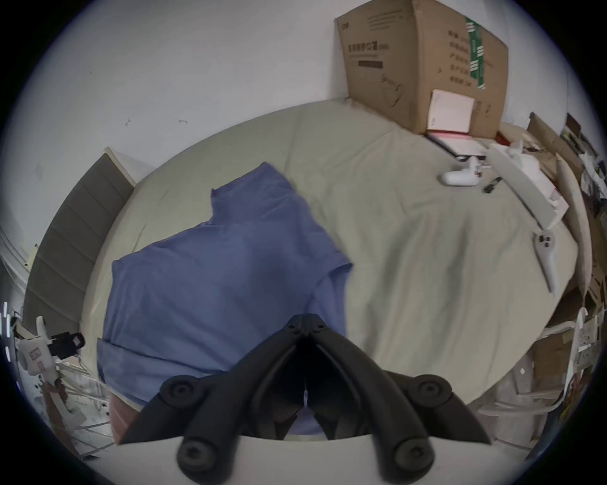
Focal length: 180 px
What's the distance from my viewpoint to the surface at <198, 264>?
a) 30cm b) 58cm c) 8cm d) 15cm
a) 30cm
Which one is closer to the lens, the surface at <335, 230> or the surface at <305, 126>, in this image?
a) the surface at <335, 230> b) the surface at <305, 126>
a) the surface at <335, 230>
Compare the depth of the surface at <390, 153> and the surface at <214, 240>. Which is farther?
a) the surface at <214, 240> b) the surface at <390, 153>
b) the surface at <390, 153>
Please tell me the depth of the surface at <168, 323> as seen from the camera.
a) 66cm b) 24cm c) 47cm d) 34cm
b) 24cm
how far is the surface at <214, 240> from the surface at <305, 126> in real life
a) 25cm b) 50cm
b) 50cm
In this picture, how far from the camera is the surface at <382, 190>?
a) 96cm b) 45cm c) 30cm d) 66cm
c) 30cm
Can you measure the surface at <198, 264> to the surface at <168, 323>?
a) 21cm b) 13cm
b) 13cm
